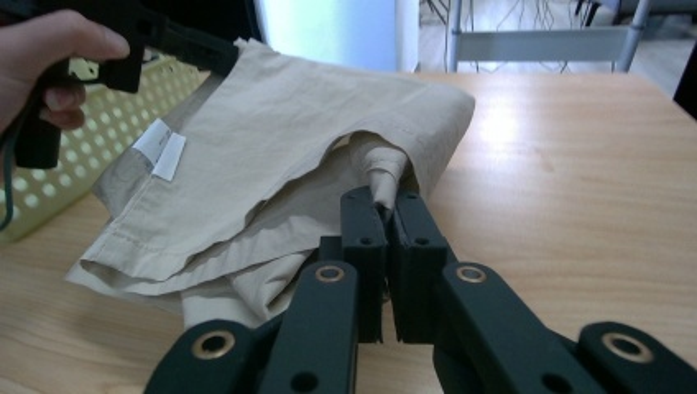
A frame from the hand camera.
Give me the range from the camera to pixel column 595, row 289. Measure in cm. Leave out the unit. 19.3
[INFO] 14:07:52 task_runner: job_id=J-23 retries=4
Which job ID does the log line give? J-23
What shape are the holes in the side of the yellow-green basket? The holes in the basket are round.
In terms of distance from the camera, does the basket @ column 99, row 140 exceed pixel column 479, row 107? no
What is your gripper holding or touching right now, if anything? My gripper is pinching a fold of beige cloth.
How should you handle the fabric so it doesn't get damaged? Grip it gently and avoid yanking.
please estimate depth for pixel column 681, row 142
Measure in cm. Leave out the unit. 30.9
